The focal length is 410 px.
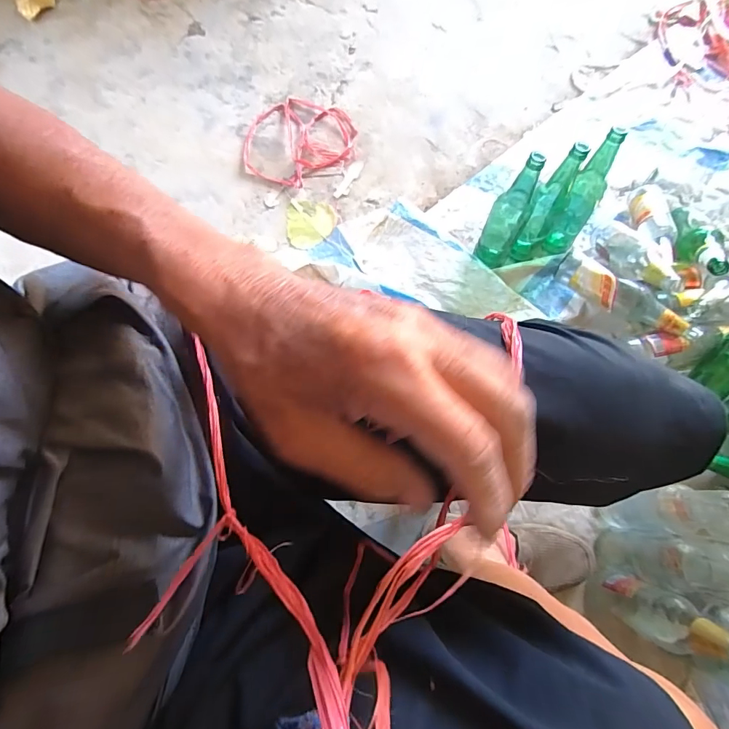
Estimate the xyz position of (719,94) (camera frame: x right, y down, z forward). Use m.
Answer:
(0.939, -0.714, 1.086)

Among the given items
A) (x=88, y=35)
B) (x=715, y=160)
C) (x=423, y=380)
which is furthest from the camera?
(x=88, y=35)

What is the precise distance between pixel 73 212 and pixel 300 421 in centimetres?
17.4

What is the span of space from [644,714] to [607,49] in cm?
151.3

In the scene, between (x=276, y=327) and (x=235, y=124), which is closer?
(x=276, y=327)

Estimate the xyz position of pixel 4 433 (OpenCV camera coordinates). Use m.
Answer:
(-0.183, 0.035, 0.209)

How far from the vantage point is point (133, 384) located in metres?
0.268

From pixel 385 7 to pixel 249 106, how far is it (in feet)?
1.678

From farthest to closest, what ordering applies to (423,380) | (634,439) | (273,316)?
(634,439) → (273,316) → (423,380)

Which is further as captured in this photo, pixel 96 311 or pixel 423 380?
pixel 96 311

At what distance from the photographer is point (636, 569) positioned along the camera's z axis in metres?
0.636

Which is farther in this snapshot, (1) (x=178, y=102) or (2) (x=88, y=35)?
(2) (x=88, y=35)

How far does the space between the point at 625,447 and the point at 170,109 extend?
4.158 ft

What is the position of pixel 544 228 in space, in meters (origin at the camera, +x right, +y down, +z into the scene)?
(0.362, -0.273, 0.827)

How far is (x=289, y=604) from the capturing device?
18.0 centimetres

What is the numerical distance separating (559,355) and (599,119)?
1.108 m

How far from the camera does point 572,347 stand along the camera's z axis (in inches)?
10.11

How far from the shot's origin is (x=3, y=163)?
22.5cm

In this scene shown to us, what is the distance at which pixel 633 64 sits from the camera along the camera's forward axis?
1.118 meters

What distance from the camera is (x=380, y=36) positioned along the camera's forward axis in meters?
1.137

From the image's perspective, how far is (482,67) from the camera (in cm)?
106.3

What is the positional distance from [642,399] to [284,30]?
1404mm

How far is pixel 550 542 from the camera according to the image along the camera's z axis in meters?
0.661
